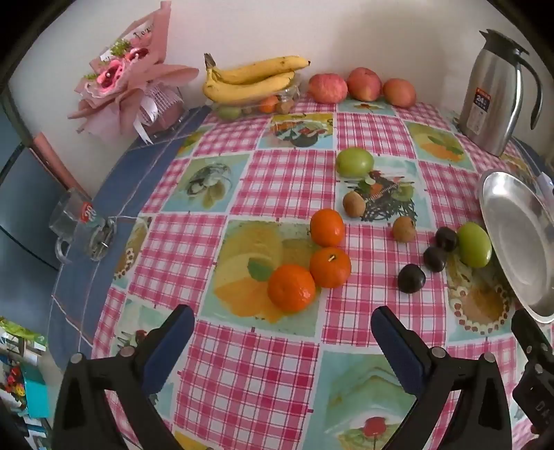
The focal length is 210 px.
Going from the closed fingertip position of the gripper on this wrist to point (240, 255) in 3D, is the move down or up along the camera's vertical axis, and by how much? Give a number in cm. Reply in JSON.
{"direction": "up", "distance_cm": 2.2}

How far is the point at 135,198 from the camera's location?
0.315 meters

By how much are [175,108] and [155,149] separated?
0.124m

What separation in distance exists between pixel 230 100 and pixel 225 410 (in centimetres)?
45.3

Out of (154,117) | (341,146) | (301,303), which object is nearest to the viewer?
(301,303)

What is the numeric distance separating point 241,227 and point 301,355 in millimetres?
150

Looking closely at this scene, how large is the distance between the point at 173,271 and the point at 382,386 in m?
0.246

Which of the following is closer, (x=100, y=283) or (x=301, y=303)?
(x=301, y=303)

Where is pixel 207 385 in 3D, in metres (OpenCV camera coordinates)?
(-0.068, 0.132, 0.157)

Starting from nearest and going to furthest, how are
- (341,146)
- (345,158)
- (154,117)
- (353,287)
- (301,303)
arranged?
1. (301,303)
2. (353,287)
3. (345,158)
4. (341,146)
5. (154,117)

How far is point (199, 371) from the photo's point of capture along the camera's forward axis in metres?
0.165

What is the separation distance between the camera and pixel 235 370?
0.535ft

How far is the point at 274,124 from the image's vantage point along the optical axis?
333mm

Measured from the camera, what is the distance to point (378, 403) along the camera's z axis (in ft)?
0.416

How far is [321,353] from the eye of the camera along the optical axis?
161mm

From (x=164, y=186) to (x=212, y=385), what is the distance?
30.5cm

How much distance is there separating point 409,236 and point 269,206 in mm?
157

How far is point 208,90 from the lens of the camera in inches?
12.44

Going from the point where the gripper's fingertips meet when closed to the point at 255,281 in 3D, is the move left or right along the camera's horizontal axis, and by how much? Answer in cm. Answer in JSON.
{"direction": "left", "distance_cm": 2.5}

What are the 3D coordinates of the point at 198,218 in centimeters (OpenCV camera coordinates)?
(-10.4, -3.1, 25.5)

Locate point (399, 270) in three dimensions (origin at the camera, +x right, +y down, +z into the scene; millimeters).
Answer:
(115, 26, 183)

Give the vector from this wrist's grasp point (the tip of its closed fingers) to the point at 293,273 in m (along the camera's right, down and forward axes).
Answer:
(0.010, -0.011, 0.038)

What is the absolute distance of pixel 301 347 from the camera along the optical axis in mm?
167

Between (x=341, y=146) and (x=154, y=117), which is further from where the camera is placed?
(x=154, y=117)

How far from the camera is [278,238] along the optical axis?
0.223m

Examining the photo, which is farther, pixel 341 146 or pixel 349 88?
pixel 349 88

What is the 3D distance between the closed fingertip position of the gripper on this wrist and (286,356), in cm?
7.1
